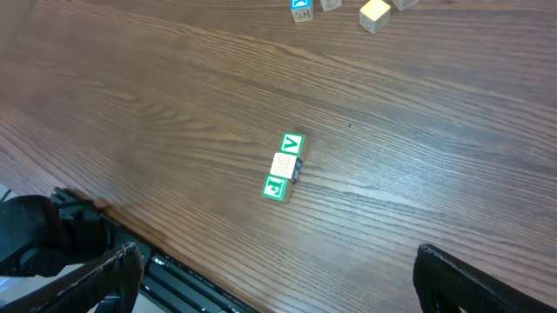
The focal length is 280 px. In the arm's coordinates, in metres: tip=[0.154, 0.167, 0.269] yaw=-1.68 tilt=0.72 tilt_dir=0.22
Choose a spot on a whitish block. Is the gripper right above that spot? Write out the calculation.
Whitish block: at (283, 163)
Spot straight below the gripper: (338, 235)
Gap right in the picture ≈ -0.064 m
Gap up in the picture ≈ 0.090 m
Picture right, in the arm's axes = (cos(yaw), sin(yaw)) = (cos(-1.68), sin(-1.68)) = (-0.109, -0.994)
Picture up, in the arm's axes = (-sin(yaw), cos(yaw)) = (0.994, -0.109)
Move = gap right × picture right + gap up × picture up = -0.064 × (-0.109, -0.994) + 0.090 × (0.994, -0.109) = (0.096, 0.054) m
Goal = tip + move = (0.154, 0.167) + (0.096, 0.054) = (0.250, 0.221) m
Length of the move = √(0.096² + 0.054²) = 0.110 m
Lined up (within 0.02 m)? 0.110 ≥ 0.02, so no
